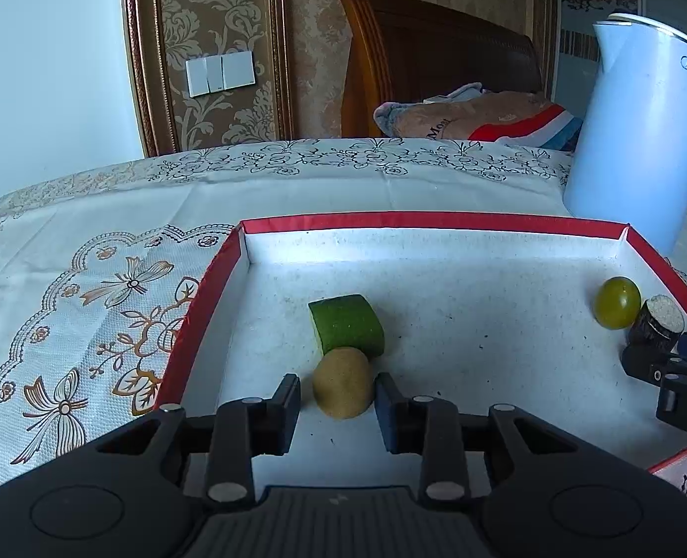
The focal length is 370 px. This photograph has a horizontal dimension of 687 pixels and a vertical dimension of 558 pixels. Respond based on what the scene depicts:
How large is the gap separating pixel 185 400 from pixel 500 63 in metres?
2.004

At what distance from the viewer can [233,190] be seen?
1.197 ft

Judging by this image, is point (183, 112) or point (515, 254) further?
point (183, 112)

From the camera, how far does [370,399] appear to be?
0.495 feet

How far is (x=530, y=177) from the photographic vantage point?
16.20 inches

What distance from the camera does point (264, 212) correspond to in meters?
0.324

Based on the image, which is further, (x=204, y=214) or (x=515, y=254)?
(x=204, y=214)

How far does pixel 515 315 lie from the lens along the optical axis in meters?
0.210

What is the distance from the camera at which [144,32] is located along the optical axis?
554mm

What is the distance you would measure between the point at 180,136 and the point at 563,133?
1.462m

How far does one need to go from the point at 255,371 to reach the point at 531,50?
2.630 meters

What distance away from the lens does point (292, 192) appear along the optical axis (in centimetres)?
35.6

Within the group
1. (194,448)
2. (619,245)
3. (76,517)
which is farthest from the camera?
(619,245)

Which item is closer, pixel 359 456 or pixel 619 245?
pixel 359 456

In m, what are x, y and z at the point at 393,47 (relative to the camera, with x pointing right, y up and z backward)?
(0.159, 0.730, -0.997)

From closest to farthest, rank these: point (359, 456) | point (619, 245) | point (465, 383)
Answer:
point (359, 456) < point (465, 383) < point (619, 245)

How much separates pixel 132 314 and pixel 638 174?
0.434m

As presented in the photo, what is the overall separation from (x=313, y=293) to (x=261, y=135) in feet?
2.615

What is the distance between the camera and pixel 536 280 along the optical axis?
235 mm

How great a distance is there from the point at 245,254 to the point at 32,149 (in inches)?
29.15

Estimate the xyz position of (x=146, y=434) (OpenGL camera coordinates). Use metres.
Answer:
(-0.052, -0.041, -0.082)

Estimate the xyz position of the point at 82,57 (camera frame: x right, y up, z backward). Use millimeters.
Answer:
(-535, 469, -522)

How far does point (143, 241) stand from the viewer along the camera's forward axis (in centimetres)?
29.4
